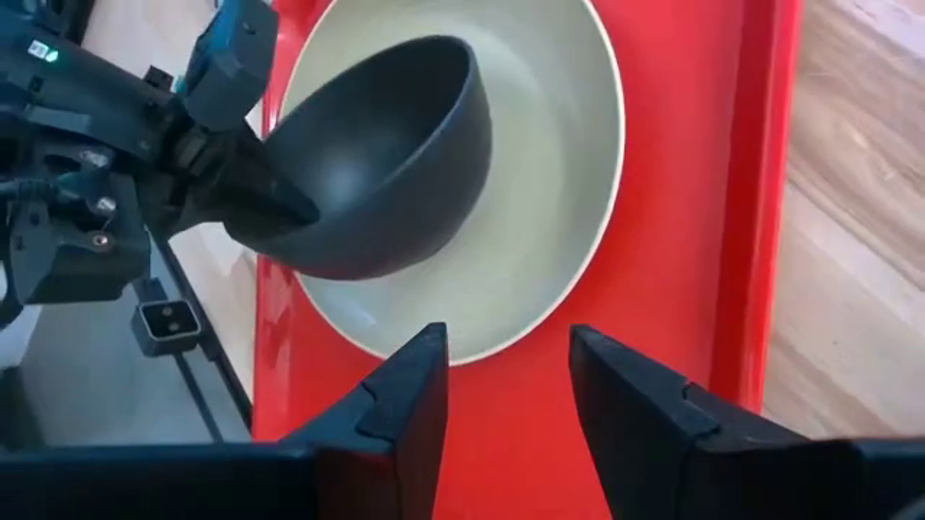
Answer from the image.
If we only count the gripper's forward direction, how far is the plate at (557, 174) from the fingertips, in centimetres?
16.9 cm.
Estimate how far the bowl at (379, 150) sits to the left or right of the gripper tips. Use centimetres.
Left by 6.8 cm.
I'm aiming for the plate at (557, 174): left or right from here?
Right.
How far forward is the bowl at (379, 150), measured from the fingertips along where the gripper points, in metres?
0.203 m.
